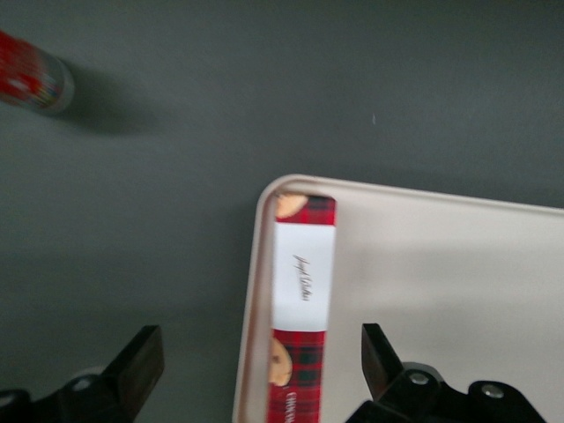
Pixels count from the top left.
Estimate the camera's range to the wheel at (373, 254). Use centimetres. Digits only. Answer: Not found
From the camera's point of view, is the spot at (372, 385) more than 20 centimetres away? Answer: No
